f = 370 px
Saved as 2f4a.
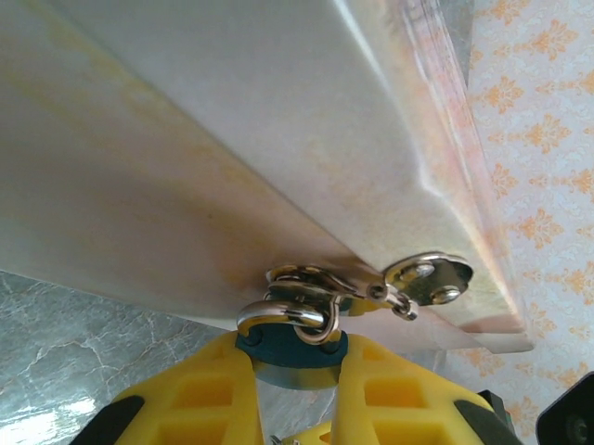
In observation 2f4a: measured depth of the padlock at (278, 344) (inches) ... 3.2
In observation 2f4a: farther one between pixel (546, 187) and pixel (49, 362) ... pixel (546, 187)
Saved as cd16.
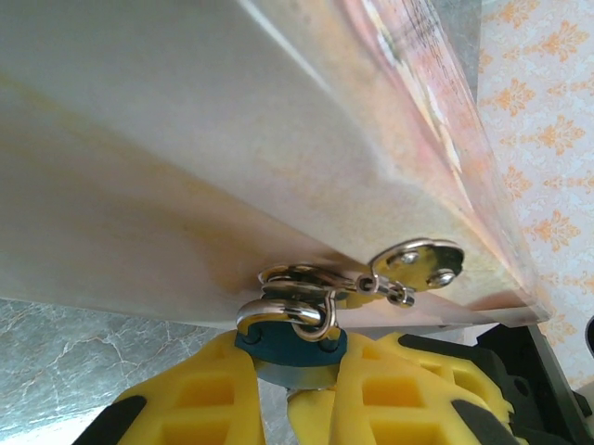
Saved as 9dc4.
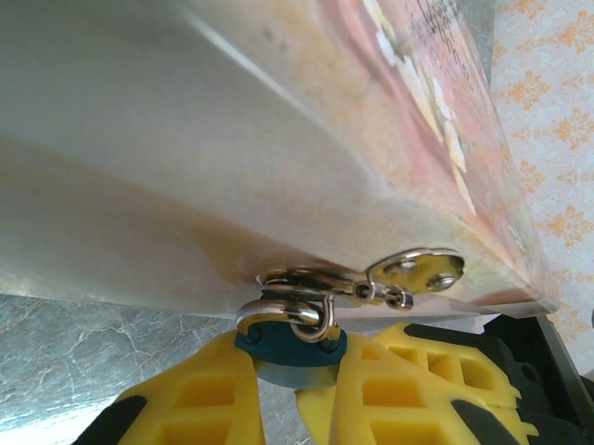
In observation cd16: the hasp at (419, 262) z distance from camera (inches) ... 2.8
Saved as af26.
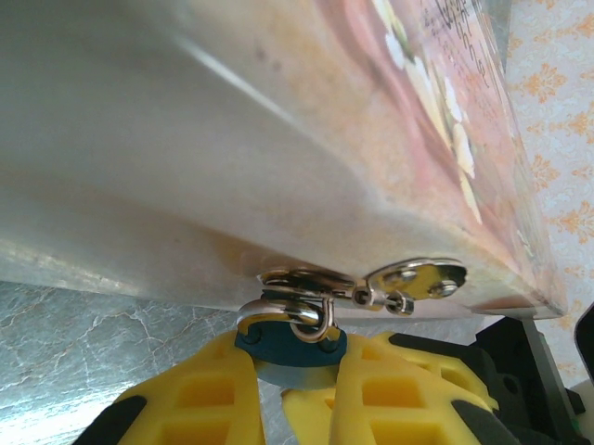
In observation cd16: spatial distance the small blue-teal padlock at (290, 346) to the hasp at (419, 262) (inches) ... 1.3
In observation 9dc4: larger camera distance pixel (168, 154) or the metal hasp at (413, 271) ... metal hasp at (413, 271)
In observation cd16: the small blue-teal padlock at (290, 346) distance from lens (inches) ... 3.2
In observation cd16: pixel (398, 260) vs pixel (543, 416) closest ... pixel (398, 260)
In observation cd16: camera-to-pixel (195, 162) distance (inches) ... 2.0
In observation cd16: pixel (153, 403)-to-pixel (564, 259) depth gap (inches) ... 18.4
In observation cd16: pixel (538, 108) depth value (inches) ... 22.0
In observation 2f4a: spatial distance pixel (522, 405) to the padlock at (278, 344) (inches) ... 24.9
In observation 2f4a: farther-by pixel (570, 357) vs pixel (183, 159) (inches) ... 18.2
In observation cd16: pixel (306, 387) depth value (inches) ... 3.4
